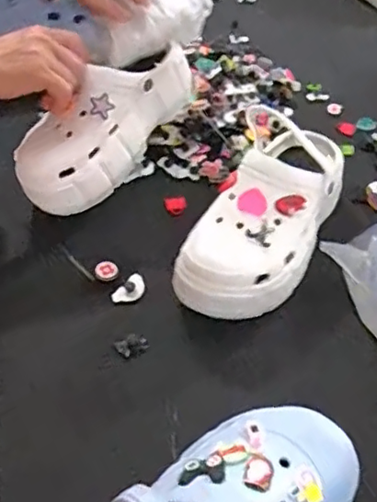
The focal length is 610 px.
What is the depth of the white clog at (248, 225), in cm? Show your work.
Opposite edges: (305, 130), (214, 319)
Actual span ~ 21.9 cm
Span in the image = sqrt((305 - 214)**2 + (319 - 130)**2) = 210 px
Distance = focal length * actual span / span in the image = 610 * 21.9 / 210 = 63.6 cm
